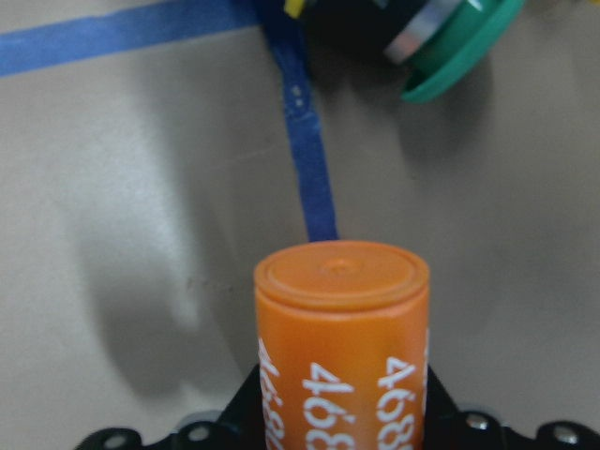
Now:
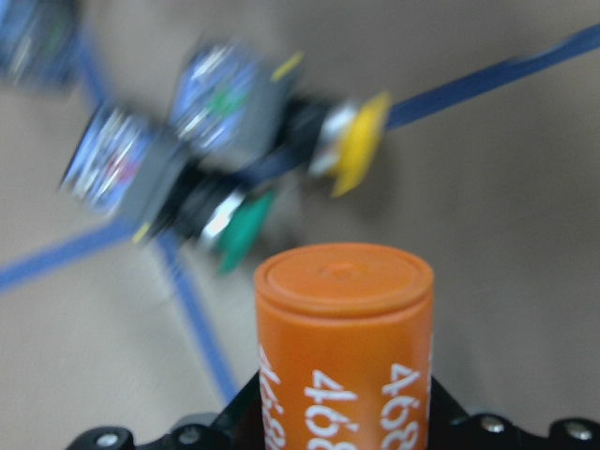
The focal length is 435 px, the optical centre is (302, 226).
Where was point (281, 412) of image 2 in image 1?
moved
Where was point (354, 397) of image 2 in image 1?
moved
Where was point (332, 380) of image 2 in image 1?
moved
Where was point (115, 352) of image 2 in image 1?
[161, 236]
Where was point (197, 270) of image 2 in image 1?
[321, 115]
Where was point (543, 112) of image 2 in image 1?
out of view
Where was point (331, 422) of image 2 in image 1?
moved
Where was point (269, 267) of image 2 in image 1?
moved
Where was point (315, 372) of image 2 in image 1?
moved
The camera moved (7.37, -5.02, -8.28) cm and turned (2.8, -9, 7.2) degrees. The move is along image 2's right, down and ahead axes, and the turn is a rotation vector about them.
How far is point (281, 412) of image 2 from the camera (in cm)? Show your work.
In image 1: it moved, so can't triangulate
Estimated depth ≈ 10.4 cm
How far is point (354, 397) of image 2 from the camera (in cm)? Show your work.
In image 1: it moved, so can't triangulate
Estimated depth ≈ 9.7 cm
